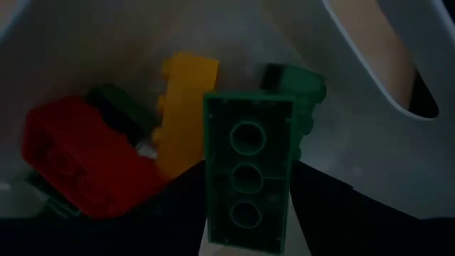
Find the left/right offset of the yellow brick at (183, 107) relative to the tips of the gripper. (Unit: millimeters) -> 31 to the left
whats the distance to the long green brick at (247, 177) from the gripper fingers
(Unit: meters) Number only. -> 0.017
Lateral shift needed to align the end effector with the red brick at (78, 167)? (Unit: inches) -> 2.8 to the left
